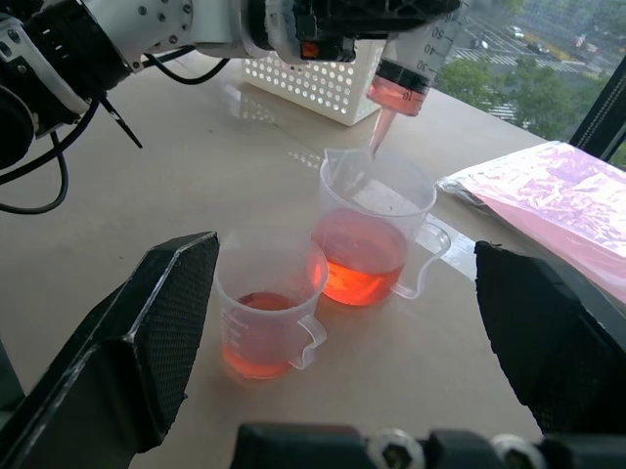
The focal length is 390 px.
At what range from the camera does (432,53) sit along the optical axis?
0.752 ft

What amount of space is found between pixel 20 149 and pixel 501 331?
0.278 metres

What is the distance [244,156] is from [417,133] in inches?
10.86

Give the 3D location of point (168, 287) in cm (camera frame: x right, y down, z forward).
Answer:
(-2.6, 1.0, 7.0)

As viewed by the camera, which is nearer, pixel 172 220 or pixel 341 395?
pixel 341 395

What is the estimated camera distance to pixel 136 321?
0.197 ft

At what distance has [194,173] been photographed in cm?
43.4

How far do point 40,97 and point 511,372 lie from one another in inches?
11.44

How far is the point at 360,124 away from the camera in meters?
0.577

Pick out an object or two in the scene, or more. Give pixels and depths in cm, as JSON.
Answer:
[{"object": "little red liquid", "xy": [396, 97], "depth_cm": 24.7}]

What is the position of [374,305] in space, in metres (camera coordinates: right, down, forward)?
(0.055, 0.061, 0.335)

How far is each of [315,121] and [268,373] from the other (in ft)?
1.298

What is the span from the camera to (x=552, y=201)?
47.1 cm

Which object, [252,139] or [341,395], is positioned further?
[252,139]

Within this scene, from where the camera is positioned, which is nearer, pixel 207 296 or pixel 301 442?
pixel 301 442

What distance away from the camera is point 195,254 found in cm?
8.5

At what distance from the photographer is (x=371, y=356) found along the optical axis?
0.971 ft

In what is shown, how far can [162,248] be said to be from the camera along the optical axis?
7.9 centimetres
